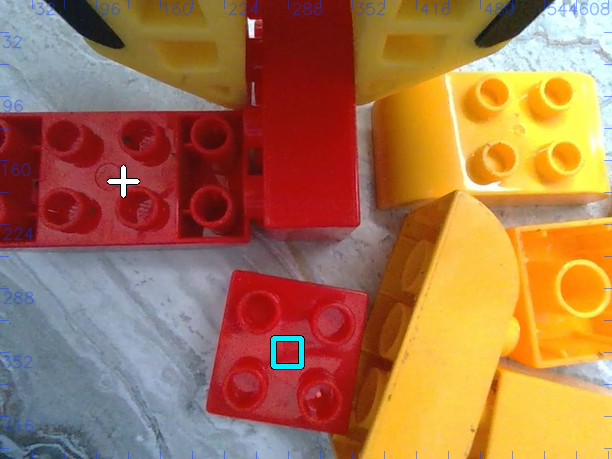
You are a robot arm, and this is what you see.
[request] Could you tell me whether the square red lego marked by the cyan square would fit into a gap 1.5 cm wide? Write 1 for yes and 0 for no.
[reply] 0
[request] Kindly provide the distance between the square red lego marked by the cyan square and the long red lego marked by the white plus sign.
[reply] About 5.4 cm.
